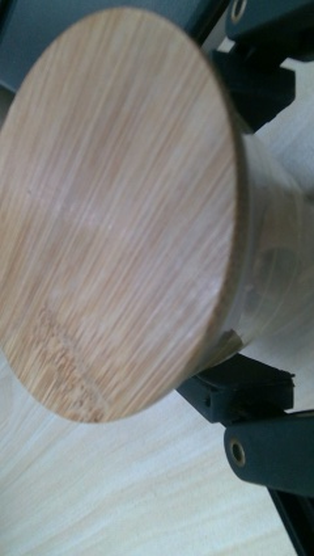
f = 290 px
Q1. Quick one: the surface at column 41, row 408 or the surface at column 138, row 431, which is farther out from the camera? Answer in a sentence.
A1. My answer is the surface at column 41, row 408.

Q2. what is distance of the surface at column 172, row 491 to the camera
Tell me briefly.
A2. 13.4 cm or so.

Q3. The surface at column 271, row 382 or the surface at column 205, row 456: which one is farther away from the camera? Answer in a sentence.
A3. The surface at column 205, row 456 is further away.

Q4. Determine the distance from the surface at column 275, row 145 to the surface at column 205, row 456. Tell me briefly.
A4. Around 13.5 cm.

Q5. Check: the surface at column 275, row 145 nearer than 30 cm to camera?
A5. Yes.

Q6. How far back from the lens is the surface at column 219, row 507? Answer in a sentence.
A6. The depth is 12.0 cm.

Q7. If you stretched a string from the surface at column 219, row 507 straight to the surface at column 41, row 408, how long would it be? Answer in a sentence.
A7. They're about 13.2 cm apart.

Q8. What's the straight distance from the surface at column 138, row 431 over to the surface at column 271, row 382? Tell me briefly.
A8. Just about 10.0 cm.

